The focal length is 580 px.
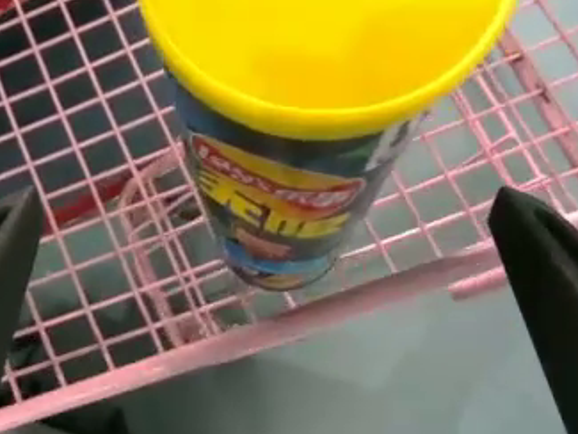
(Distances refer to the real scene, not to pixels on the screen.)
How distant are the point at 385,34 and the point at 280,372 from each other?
0.777 m

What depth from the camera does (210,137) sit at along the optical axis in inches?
5.16

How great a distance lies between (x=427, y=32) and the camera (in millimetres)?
106

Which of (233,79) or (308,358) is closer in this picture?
(233,79)

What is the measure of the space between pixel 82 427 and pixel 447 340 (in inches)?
20.47

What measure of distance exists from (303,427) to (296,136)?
786mm

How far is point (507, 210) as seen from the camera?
0.122 meters

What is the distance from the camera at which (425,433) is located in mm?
830

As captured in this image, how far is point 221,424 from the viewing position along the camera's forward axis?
830mm

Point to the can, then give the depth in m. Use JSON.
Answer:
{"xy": [328, 68], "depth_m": 0.106}

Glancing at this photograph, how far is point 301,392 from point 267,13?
783 mm

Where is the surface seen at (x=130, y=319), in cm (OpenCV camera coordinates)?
(-23.8, 15.4, 86.3)

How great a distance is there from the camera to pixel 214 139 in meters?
0.130

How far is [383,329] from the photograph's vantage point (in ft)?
2.807

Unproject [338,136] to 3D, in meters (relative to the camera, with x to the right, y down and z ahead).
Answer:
(0.009, -0.014, 0.109)

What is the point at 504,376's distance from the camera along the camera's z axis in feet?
2.770

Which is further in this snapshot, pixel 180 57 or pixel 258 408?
pixel 258 408

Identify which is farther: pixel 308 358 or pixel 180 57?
pixel 308 358
